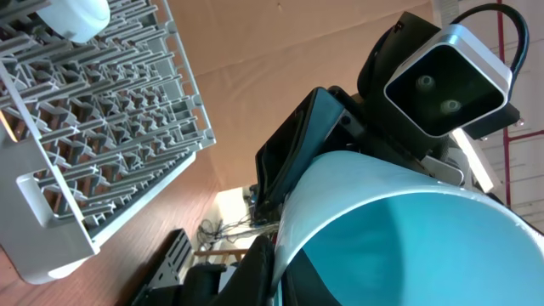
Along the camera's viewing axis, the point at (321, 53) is 0.835 m out.
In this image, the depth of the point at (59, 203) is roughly 0.315 m.
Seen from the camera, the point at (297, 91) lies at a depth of 0.874 m.
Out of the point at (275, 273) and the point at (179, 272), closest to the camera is the point at (275, 273).
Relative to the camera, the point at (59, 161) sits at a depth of 0.378 m.
